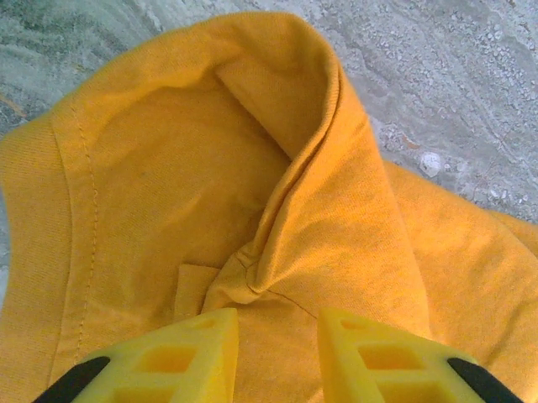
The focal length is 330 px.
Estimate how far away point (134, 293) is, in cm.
10.3
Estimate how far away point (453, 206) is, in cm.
12.8
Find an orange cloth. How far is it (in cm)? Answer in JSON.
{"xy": [212, 175], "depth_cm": 10.8}
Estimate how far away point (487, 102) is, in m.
0.14
